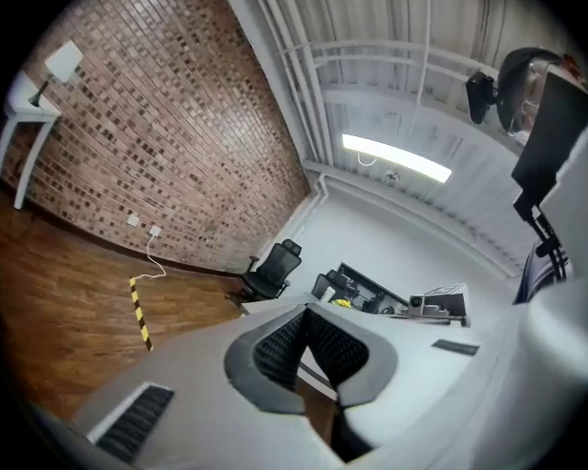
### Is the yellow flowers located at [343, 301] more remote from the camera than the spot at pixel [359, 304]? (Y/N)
N

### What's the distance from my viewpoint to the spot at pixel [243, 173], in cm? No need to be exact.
Approximately 164 centimetres.

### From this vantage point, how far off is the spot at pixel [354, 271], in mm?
The depth is 2224 millimetres.

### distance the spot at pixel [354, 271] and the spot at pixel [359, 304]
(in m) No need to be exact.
About 0.68 metres apart.

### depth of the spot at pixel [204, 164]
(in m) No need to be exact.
About 1.24 metres from the camera.

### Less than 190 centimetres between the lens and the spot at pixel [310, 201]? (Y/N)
N

